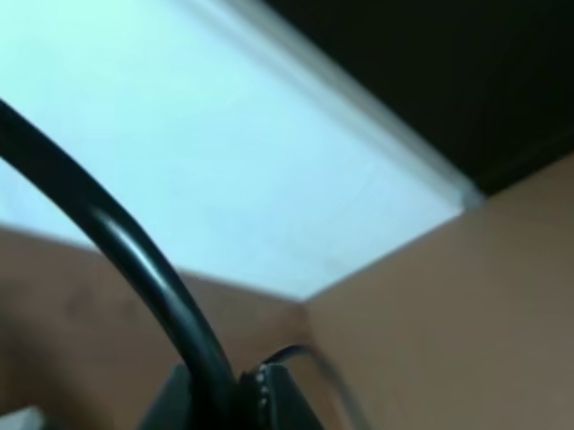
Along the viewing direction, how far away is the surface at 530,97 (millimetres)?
863 millimetres

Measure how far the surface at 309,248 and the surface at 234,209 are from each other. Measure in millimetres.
218 millimetres

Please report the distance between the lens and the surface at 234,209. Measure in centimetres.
77.5 centimetres

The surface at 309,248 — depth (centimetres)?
95.4 centimetres

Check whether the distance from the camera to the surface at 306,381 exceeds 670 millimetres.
Yep

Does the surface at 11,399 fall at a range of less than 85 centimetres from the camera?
Yep

